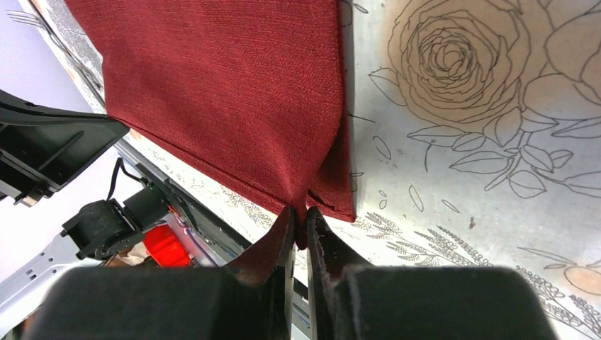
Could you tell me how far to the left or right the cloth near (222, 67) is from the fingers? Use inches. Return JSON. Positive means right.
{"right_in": -1.6}

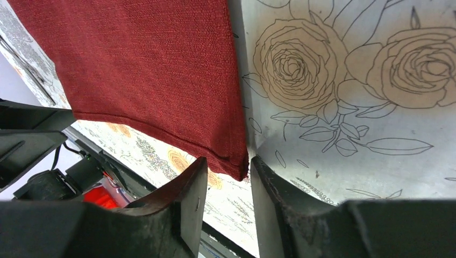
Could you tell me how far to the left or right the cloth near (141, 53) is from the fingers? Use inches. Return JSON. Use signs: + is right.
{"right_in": -2.3}

